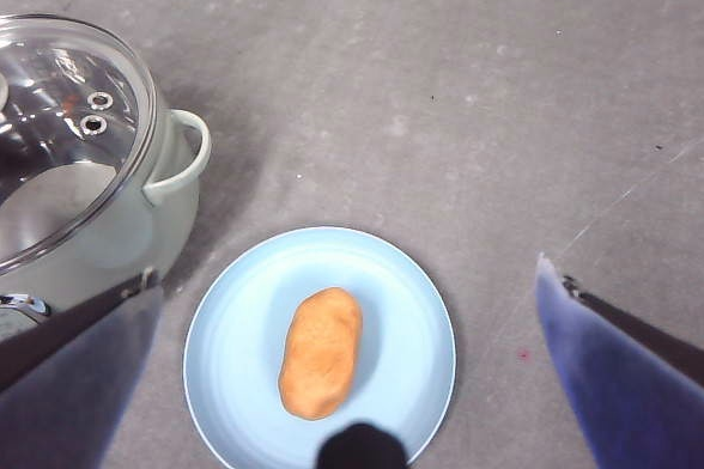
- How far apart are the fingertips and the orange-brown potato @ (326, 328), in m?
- about 0.253 m
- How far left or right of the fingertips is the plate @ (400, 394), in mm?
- right: 36 mm
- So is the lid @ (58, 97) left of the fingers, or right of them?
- left
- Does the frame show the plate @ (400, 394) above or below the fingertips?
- below
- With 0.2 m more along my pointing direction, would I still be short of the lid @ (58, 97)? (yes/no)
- yes
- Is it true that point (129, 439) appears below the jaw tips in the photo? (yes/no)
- yes
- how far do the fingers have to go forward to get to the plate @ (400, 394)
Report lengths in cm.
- about 20.1 cm
